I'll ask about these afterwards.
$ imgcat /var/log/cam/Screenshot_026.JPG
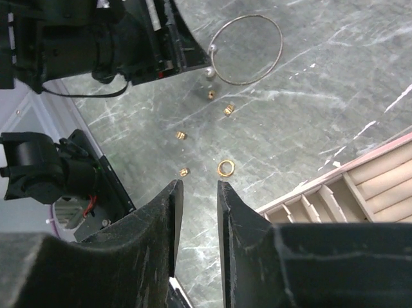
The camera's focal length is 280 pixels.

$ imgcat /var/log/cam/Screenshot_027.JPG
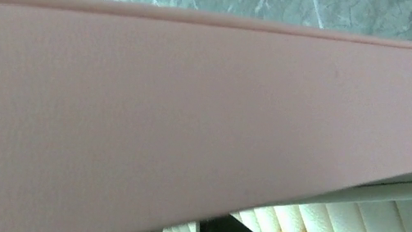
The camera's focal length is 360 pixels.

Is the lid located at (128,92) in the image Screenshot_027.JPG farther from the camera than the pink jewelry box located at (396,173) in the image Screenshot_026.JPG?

no

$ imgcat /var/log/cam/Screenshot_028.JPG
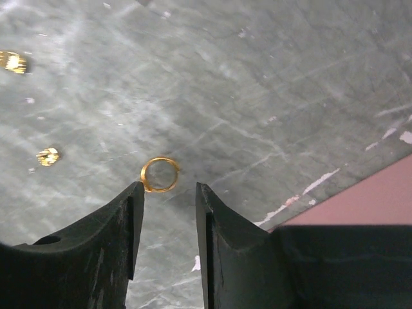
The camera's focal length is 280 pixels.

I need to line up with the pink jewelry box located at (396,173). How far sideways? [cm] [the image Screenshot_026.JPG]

16.4 cm to the right

